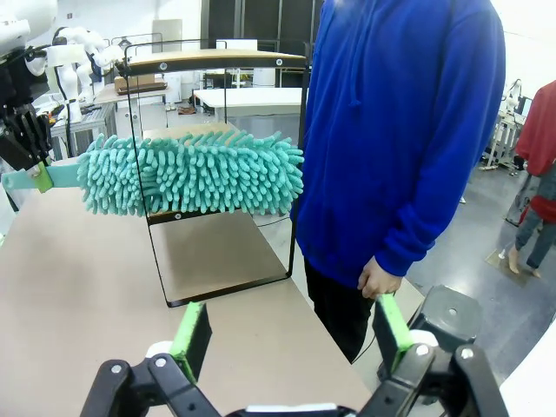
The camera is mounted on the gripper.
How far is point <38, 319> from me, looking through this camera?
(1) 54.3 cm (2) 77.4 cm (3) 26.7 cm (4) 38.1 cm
(4)
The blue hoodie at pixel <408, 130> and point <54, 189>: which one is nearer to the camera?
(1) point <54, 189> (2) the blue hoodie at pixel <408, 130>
(2)
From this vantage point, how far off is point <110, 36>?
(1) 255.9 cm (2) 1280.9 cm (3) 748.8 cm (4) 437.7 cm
(4)
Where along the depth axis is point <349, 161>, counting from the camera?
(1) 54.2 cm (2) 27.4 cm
(1)
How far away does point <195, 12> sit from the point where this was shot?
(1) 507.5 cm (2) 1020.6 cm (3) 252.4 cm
(1)
